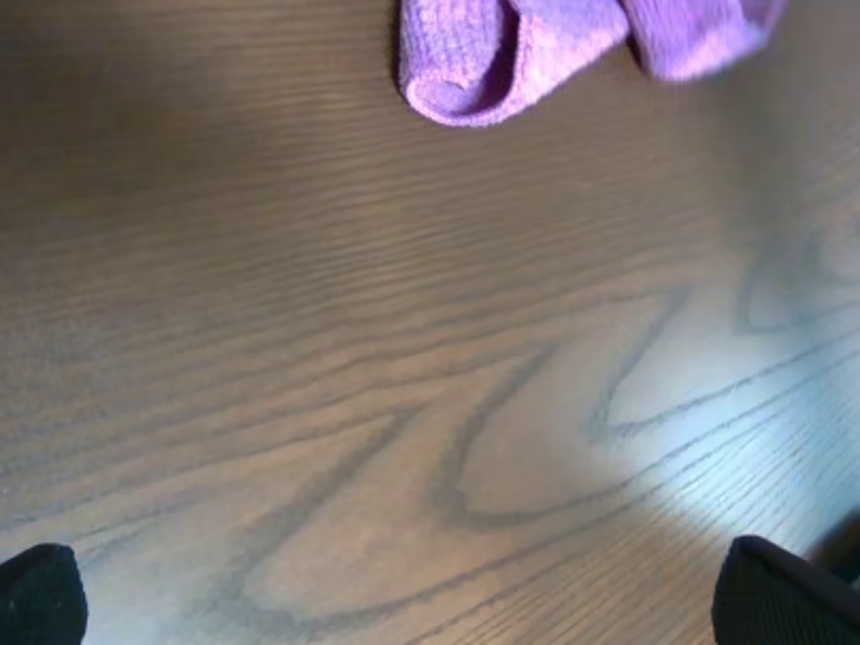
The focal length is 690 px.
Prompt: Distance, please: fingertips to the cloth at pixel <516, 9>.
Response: about 280 mm

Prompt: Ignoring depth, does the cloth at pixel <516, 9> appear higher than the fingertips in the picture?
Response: yes

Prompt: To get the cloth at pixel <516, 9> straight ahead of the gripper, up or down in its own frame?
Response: up

